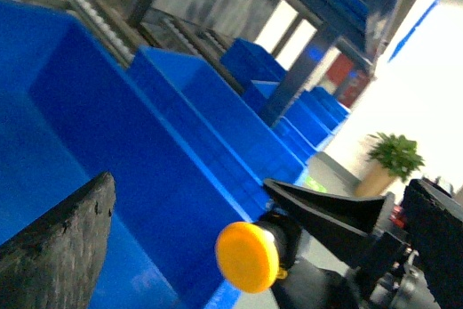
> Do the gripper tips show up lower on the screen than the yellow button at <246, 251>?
No.
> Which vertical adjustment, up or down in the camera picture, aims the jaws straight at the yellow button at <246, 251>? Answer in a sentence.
To point straight at the yellow button at <246, 251>, the robot's hand shifts in its camera picture down.
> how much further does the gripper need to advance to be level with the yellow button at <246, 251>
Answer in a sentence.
The approach-axis offset between the TCP and the yellow button at <246, 251> is 78 mm.
